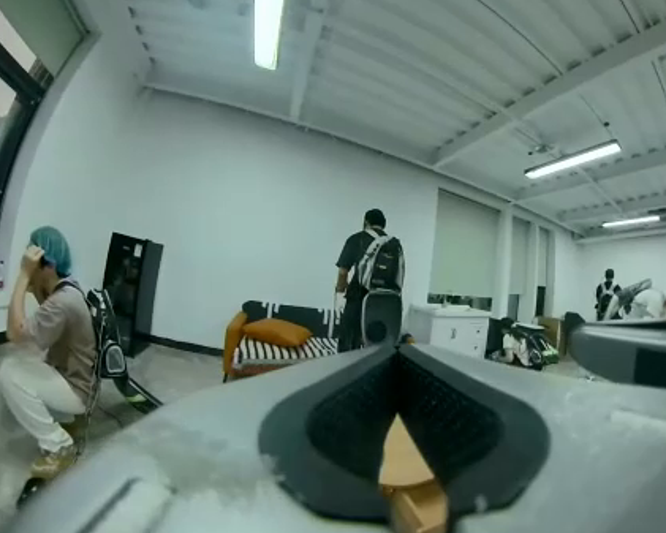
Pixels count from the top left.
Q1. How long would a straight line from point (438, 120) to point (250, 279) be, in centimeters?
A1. 259.5cm

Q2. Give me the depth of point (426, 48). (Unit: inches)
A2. I'd estimate 48.0in.

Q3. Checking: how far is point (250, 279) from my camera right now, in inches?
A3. The depth is 98.7in.

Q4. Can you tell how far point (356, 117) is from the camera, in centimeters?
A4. About 237.0cm from the camera.

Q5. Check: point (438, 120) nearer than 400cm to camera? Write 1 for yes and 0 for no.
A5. 1

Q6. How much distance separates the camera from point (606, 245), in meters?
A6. It's 2.944m away.

